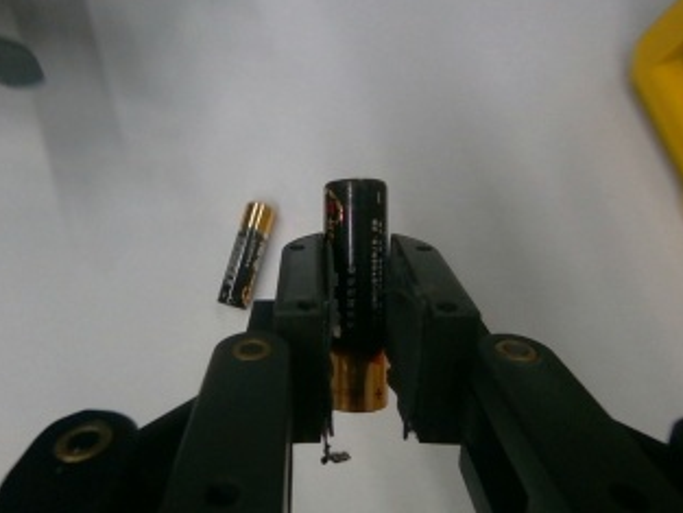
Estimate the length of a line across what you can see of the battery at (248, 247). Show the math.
Physical span ~ 4.8 cm
Opposite edges: (232, 303), (262, 203)
Span in pixels = sqrt((262 - 232)**2 + (303 - 203)**2) = 104 px
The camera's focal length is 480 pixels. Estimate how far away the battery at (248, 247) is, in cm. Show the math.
Distance from the camera = focal length * physical span / span in pixels = 480 * 4.8 / 104 = 22.2 cm
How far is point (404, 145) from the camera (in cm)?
23.7
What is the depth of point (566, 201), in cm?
22.7
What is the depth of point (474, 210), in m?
0.228
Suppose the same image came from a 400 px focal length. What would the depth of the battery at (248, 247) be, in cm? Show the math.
Distance from the camera = focal length * physical span / span in pixels = 400 * 4.8 / 104 = 18.5 cm
